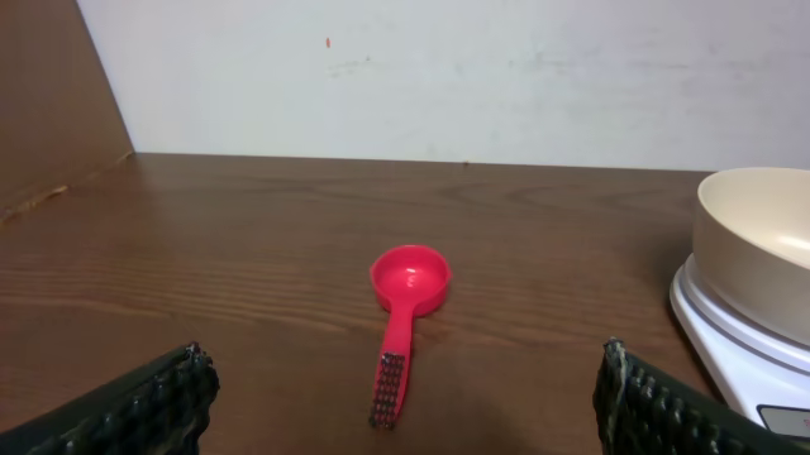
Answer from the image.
Query: Determine if the end effector, advanced 30 centimeters along its pointing direction, would still be short of the white scale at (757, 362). Answer yes or no.
Result: no
Query: left or right of the gripper, the bowl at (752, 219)?
Result: right
Query: Is the white scale located at the right of the gripper, in this picture? Answer yes or no.
Result: yes
Query: Is the red scoop within 5 centimeters of the gripper's line of approach? Answer yes or no.
Result: no
Query: Would the red scoop remain out ahead of the end effector after it moves 60 centimeters forward? Answer yes or no.
Result: no
